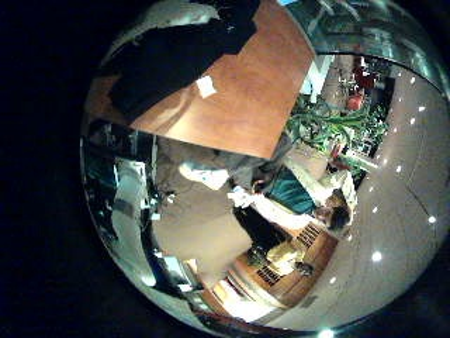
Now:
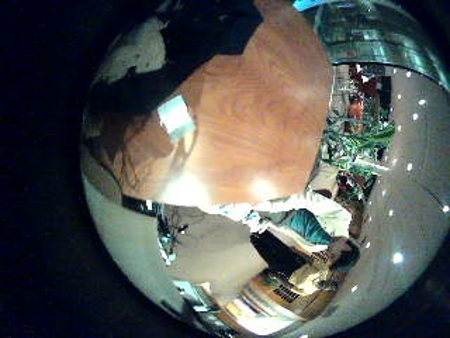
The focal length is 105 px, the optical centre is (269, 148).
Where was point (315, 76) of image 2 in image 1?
[285, 58]
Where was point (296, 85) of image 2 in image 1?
[259, 64]
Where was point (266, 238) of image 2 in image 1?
[249, 214]
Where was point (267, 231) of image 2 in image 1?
[251, 207]
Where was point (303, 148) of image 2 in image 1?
[266, 115]
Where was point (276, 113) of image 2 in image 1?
[238, 83]
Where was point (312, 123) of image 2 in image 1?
[278, 96]
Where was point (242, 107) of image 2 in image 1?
[211, 78]
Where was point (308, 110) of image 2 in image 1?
[273, 85]
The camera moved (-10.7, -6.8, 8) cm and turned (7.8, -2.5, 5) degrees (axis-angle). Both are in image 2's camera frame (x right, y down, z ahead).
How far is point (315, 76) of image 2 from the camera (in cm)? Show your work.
Match in image 1: (285, 58)
Lens distortion: too large to triangulate
Estimated depth ≈ 29.2 cm
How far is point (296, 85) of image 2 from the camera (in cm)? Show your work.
Match in image 1: (259, 64)
Lens distortion: too large to triangulate
Estimated depth ≈ 23.6 cm
